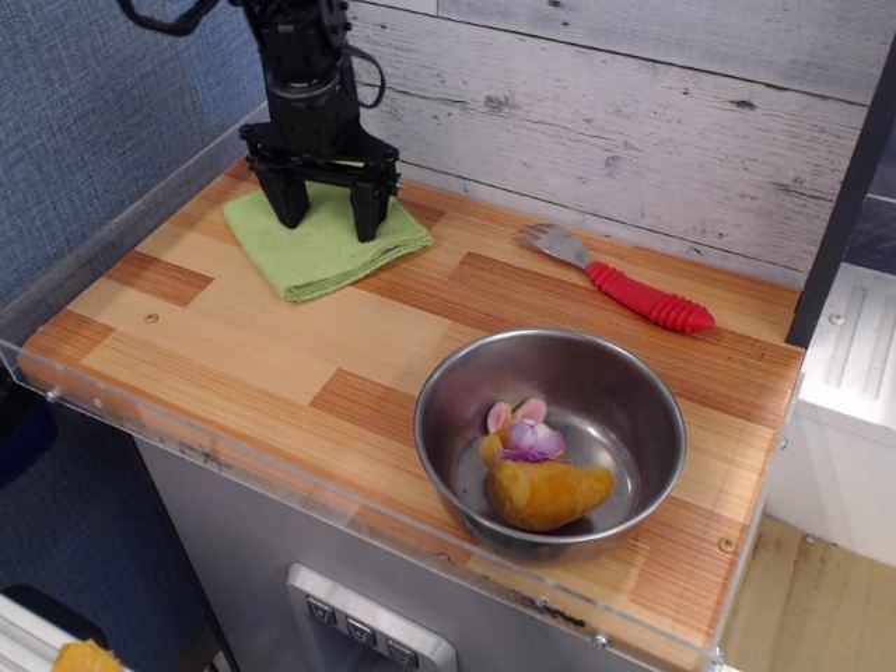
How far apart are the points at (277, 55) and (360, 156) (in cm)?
7.2
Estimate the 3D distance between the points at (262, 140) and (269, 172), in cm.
2.0
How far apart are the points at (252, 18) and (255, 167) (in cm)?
9.8
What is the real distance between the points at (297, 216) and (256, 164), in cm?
5.0
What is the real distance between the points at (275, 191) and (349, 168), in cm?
5.0
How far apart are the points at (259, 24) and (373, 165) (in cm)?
10.0
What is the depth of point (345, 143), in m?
0.51
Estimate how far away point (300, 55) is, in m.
0.46
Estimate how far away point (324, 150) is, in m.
0.50
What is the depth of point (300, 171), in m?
0.53
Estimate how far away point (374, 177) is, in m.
0.51
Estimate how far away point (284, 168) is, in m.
0.53
